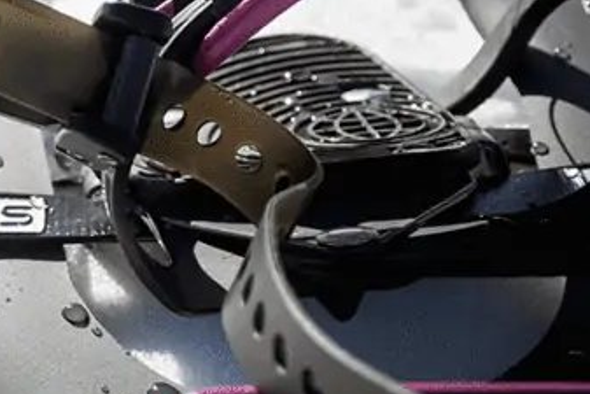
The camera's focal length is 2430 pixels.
The real width of the black plastic clip at 119,83 is roughly three centimetres.
The black plastic clip at 119,83 has a depth from the camera of fifty-two centimetres.
